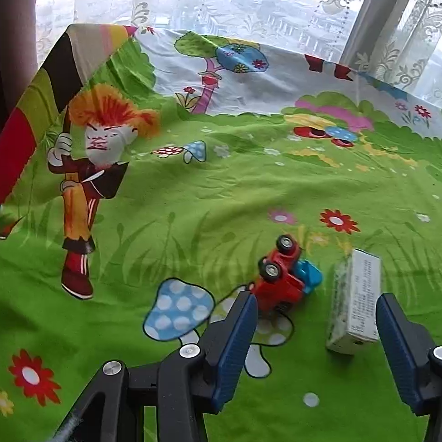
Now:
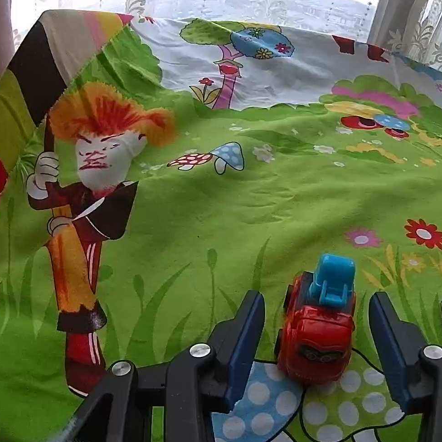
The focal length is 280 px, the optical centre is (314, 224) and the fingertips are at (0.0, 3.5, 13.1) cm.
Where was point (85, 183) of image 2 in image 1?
[90, 159]
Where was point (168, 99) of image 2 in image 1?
[157, 102]
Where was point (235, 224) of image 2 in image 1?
[191, 198]
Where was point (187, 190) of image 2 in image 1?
[161, 171]
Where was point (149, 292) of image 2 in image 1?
[126, 234]
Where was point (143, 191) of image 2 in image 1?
[131, 169]
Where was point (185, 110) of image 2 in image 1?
[169, 112]
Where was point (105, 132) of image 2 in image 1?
[107, 123]
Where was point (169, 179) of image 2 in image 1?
[150, 162]
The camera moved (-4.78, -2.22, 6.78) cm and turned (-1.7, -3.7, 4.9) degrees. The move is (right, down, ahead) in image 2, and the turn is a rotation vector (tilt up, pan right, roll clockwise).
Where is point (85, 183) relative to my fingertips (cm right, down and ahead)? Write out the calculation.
Same point in image 1: (90, 159)
Lens distortion: too large to triangulate
Depth by eye ≈ 14.8 cm
Right of the camera ≈ -16.3 cm
Down from the camera ≈ -2.9 cm
Offset = (right, down, depth) − fingertips = (-16.3, -2.9, 14.8) − (0.0, 3.5, 13.1) = (-16.3, -6.4, 1.7) cm
If I closed now, would that point be between the fingertips? no
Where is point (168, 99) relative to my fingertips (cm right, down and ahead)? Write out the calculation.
Same point in image 1: (157, 102)
Lens distortion: too large to triangulate
Depth by eye ≈ 23.4 cm
Right of the camera ≈ -14.7 cm
Down from the camera ≈ -12.6 cm
Offset = (right, down, depth) − fingertips = (-14.7, -12.6, 23.4) − (0.0, 3.5, 13.1) = (-14.7, -16.1, 10.3) cm
If I closed now, would that point be between the fingertips? no
